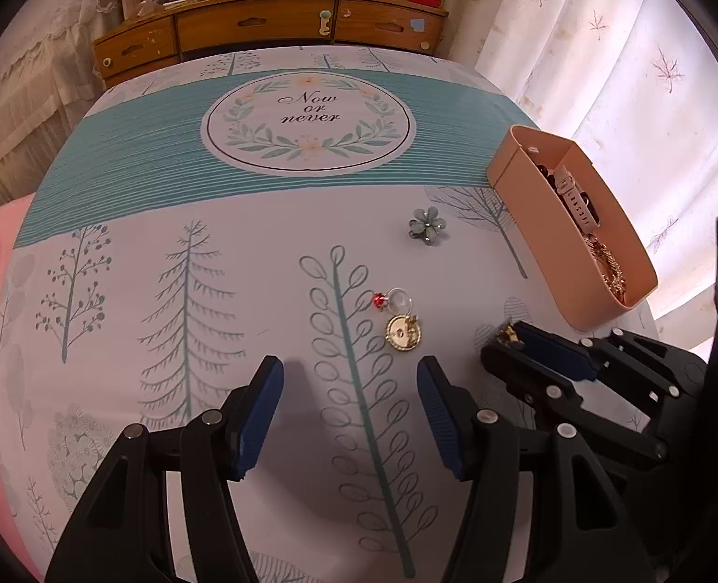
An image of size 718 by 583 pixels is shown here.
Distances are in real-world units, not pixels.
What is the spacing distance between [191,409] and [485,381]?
15.4 cm

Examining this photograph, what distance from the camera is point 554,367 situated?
0.124 m

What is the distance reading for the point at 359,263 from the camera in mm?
161

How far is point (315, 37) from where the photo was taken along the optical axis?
0.604 meters

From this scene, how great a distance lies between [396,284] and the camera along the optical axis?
0.159m

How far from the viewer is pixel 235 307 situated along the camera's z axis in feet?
0.457

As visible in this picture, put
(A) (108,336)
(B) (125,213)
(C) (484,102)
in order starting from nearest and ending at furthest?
(A) (108,336) < (B) (125,213) < (C) (484,102)

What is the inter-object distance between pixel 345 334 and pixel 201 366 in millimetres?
76

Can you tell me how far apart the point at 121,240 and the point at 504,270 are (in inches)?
10.41

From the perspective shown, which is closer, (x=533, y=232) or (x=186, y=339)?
(x=186, y=339)

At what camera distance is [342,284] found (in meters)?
0.154

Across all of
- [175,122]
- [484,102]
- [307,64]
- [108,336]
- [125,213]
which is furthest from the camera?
[484,102]

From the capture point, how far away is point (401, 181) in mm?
197

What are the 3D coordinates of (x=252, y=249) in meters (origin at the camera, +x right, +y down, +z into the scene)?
(-0.061, -0.024, 0.155)

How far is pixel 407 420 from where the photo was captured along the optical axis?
128 mm

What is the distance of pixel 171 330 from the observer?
127 mm

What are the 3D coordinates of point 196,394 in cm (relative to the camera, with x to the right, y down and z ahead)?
(-7.9, 5.1, 11.7)

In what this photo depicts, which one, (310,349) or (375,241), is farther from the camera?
(375,241)

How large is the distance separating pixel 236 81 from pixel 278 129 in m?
0.140

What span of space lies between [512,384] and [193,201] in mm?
217

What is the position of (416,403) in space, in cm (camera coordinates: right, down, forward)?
(2.9, 5.6, 13.3)

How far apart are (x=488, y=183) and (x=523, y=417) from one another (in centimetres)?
18.5
